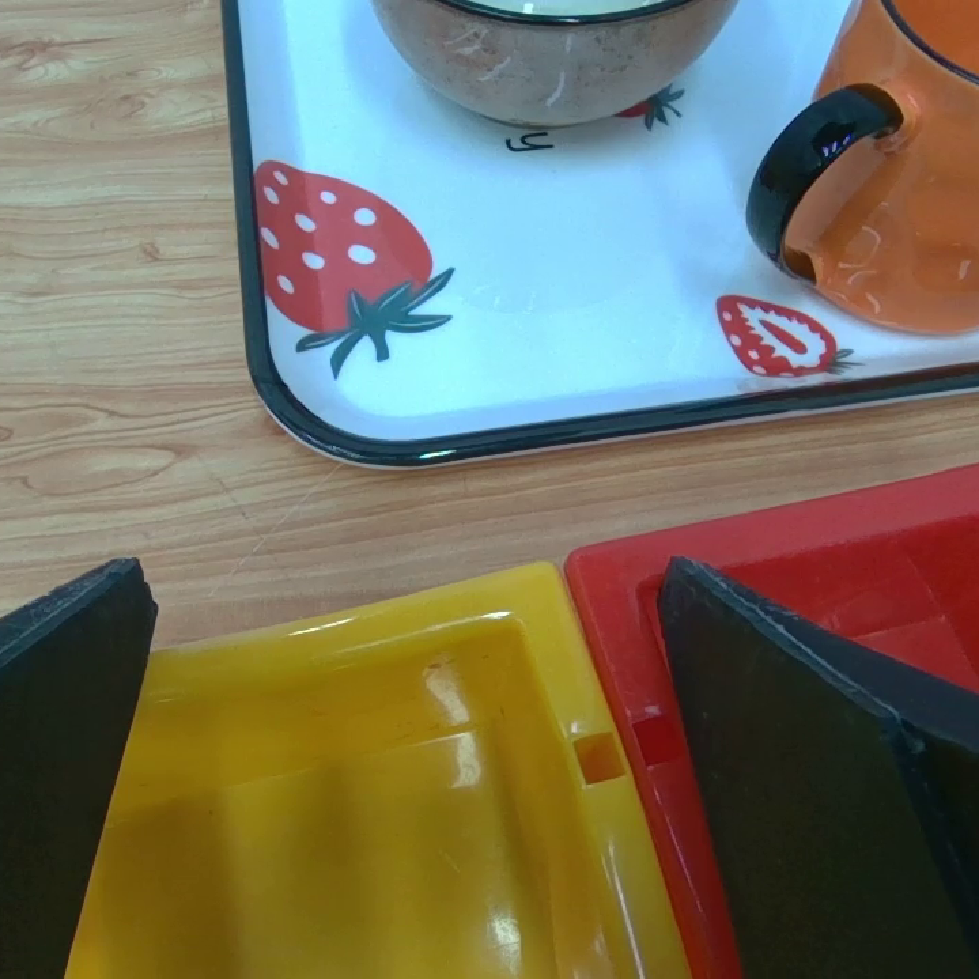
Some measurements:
Pretend the robot grabs the yellow bin located at (377, 824) and brings it to the bowl located at (545, 63). Does the gripper carry it left or right in the frame?
a: left
b: right
=> b: right
Determine whether the strawberry tray located at (516, 294) must be displaced right or left in the image frame to align with the gripper.
a: left
b: right
=> a: left
